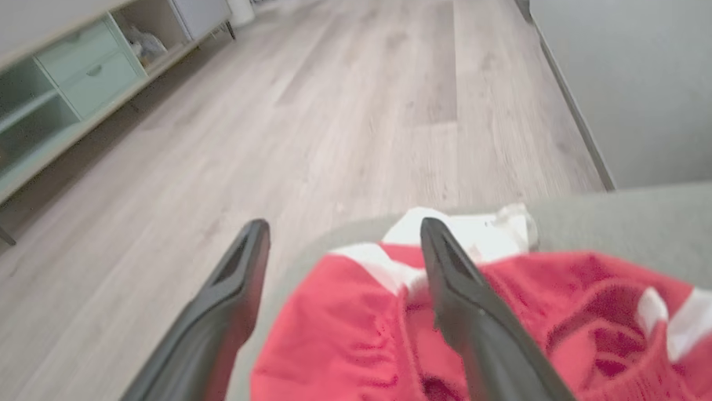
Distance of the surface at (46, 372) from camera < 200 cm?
yes
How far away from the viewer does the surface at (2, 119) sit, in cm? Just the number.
131.4
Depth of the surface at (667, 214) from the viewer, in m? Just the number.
0.281
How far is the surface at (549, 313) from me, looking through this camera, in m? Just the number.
0.187
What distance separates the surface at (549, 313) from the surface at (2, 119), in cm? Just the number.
181.7
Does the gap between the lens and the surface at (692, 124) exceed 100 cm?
no
